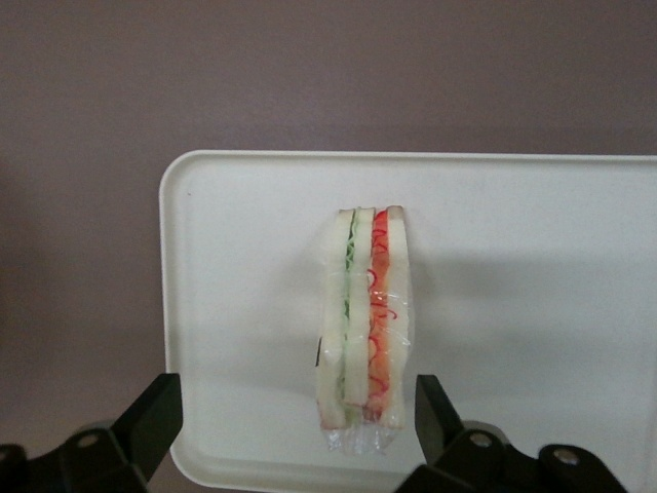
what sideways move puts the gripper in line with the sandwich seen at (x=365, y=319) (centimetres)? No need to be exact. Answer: Close to 3 centimetres to the right.
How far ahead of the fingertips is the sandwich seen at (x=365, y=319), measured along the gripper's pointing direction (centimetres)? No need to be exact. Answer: Estimated 7 centimetres.
